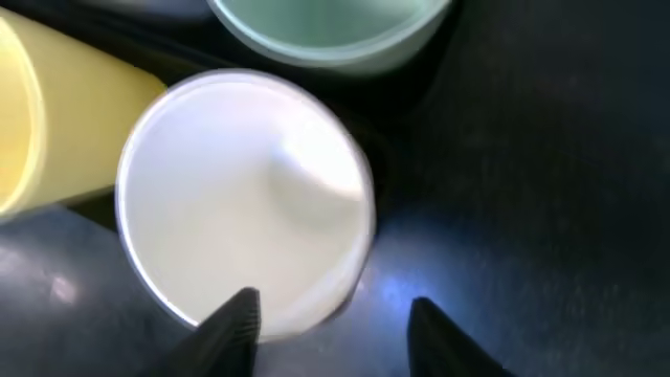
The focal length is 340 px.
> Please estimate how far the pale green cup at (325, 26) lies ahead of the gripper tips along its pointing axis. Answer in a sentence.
For the fingertips to be even with the pale green cup at (325, 26), the arm must advance 10.8 centimetres.
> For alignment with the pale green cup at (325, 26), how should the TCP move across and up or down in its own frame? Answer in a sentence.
Aligning the claw with the pale green cup at (325, 26) in the gripper frame takes 0.6 centimetres to the left and 6.9 centimetres up.
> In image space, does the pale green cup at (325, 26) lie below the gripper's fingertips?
No.
